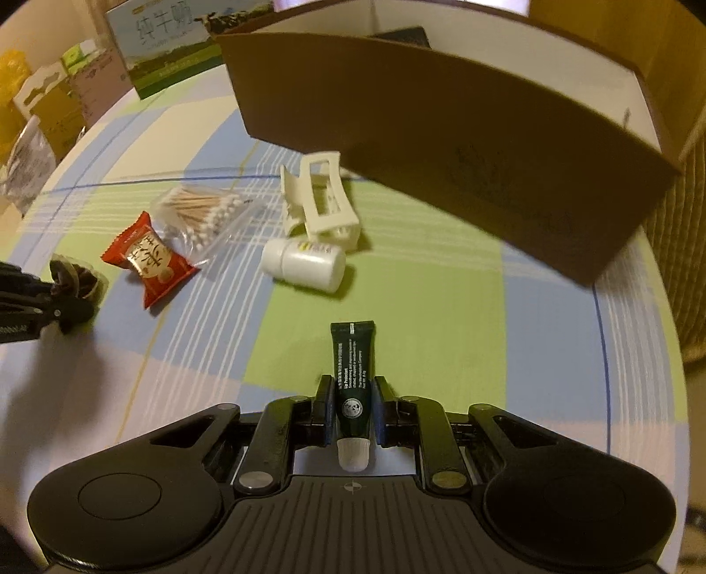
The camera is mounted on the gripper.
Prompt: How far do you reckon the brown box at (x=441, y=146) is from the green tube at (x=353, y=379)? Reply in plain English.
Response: A straight line from the brown box at (x=441, y=146) to the green tube at (x=353, y=379) would be 14.7 centimetres long.

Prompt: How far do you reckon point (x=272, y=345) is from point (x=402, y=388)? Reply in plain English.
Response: A straight line from point (x=272, y=345) to point (x=402, y=388) would be 7.9 centimetres long.

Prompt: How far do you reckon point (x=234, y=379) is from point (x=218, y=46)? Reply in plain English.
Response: A straight line from point (x=234, y=379) to point (x=218, y=46) would be 56.0 centimetres long.

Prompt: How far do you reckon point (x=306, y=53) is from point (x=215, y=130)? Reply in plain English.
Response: A straight line from point (x=306, y=53) to point (x=215, y=130) would be 19.3 centimetres long.

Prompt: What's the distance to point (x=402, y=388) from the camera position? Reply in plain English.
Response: Relative to the camera, point (x=402, y=388) sits at a depth of 17.3 centimetres.

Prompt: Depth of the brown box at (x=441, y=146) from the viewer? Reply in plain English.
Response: Looking through the camera, the brown box at (x=441, y=146) is about 18.3 centimetres away.

